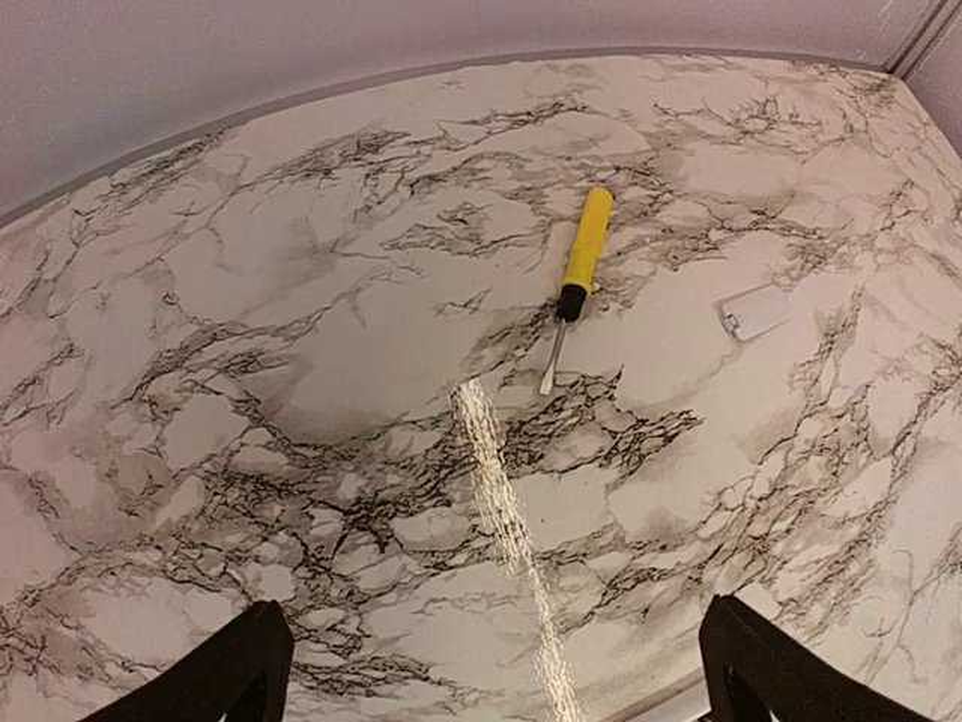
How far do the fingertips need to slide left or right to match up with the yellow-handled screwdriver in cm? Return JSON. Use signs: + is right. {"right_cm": 4.7}
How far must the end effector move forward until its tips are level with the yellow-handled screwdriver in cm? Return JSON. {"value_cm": 21.7}
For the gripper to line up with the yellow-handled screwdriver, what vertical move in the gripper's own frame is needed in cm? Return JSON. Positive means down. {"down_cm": -1.5}
